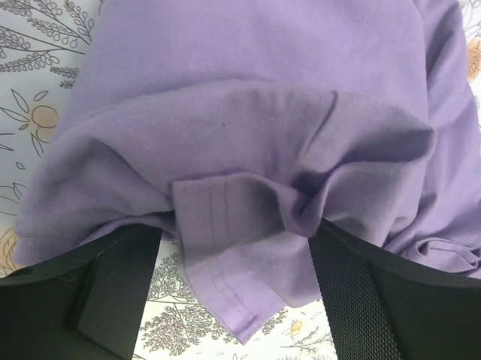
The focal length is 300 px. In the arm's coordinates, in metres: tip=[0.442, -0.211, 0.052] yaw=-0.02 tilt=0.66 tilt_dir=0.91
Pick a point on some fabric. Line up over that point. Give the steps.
Fabric: pixel (243, 127)
Going straight down, the gripper lands at: (231, 218)
Error right in the picture ≈ -0.004 m
Error up in the picture ≈ 0.049 m
Picture right, in the arm's axes = (cos(yaw), sin(yaw)) = (cos(-0.02), sin(-0.02)) = (1.000, -0.020)
Picture up, in the arm's axes = (-sin(yaw), cos(yaw)) = (0.020, 1.000)
Move = error right × picture right + error up × picture up = -0.004 × (1.000, -0.020) + 0.049 × (0.020, 1.000) = (-0.003, 0.049) m
New position = tip + move = (0.442, -0.211) + (-0.003, 0.049) = (0.439, -0.162) m
Distance to move = √((-0.003)² + 0.049²) = 0.049 m
Lined up to begin with (within 0.02 m)? 0.049 ≥ 0.02, so no
